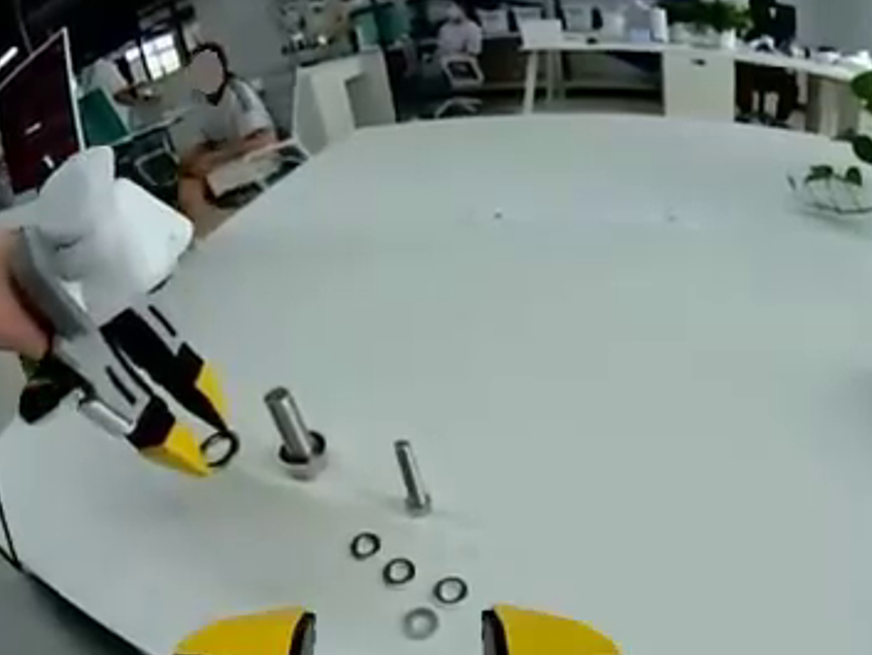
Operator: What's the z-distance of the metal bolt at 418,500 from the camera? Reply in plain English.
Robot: The metal bolt at 418,500 lies at roughly 320 mm from the camera.
